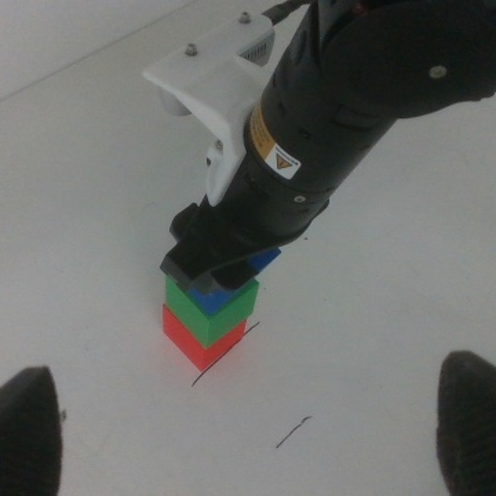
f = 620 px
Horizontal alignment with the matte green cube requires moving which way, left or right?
left

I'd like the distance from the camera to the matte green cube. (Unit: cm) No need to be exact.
45

